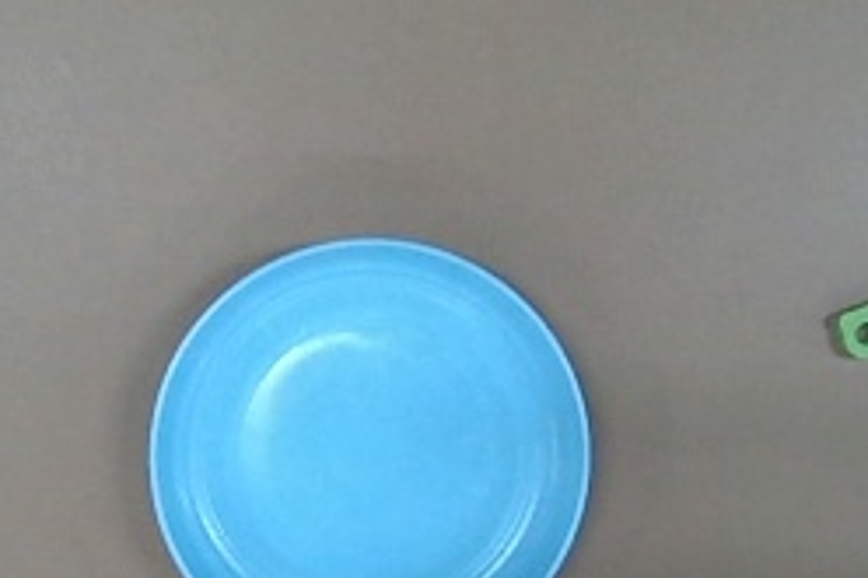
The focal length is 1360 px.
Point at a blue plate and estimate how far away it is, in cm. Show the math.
Pixel: (372, 415)
Edge pixels: (152, 457), (589, 457)
Span in the image = 589 − 152 = 437 px
Physical span ≈ 19.9 cm
Distance = focal length × physical span / span in the image = 1360 × 19.9 / 437 = 61.9 cm
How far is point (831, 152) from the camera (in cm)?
63.2
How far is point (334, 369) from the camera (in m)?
0.631
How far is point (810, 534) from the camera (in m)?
0.650
